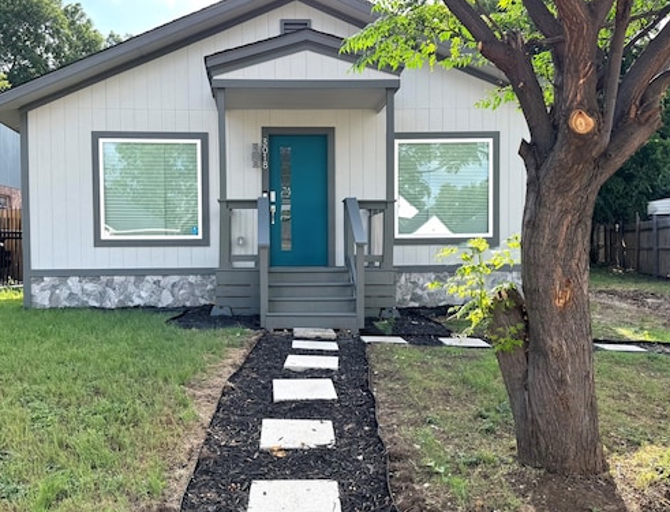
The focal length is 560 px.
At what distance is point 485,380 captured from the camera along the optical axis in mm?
4170

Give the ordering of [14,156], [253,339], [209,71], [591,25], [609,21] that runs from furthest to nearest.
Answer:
[14,156]
[209,71]
[253,339]
[609,21]
[591,25]

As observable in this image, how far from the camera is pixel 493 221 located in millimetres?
7997

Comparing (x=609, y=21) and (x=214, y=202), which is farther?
(x=214, y=202)

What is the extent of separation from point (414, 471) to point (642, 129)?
1.86 m

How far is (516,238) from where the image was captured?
296 centimetres

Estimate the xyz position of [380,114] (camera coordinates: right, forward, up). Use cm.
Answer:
(61, 780, 194)

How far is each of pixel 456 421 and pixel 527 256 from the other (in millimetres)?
1223

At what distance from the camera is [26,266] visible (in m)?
7.34

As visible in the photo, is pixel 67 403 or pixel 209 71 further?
pixel 209 71

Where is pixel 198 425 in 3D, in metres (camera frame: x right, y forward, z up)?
(-0.79, 3.18, -0.98)

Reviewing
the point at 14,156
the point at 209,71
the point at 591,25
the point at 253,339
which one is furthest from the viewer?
the point at 14,156

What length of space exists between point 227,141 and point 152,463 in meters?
5.56

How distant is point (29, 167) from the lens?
24.1 feet

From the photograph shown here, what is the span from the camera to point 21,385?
3.63 metres

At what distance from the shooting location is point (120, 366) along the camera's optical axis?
414 centimetres

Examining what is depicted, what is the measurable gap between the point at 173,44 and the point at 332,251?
353 cm

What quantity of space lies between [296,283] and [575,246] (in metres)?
4.42

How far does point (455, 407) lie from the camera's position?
365 cm

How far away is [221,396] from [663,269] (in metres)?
13.1

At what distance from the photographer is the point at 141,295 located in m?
7.52

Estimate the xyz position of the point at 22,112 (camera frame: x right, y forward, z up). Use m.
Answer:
(-4.20, 7.32, 1.93)

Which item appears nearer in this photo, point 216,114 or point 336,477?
point 336,477
